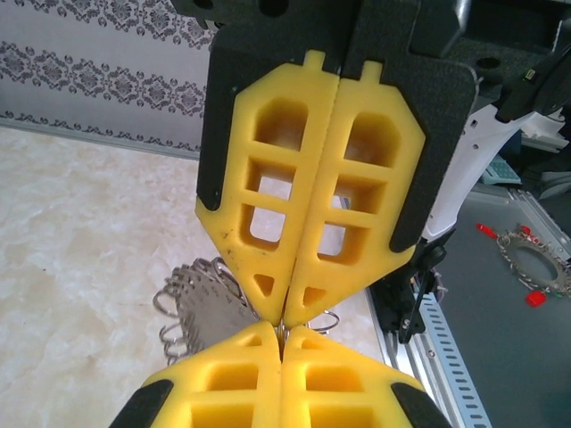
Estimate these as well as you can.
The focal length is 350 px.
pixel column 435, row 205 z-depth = 42 centimeters
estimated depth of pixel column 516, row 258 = 71 centimeters
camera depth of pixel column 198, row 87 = 66 centimeters
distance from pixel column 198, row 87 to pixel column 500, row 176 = 79 centimeters
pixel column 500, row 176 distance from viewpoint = 91 centimeters
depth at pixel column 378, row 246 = 8 centimeters
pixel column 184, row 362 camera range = 7 centimeters
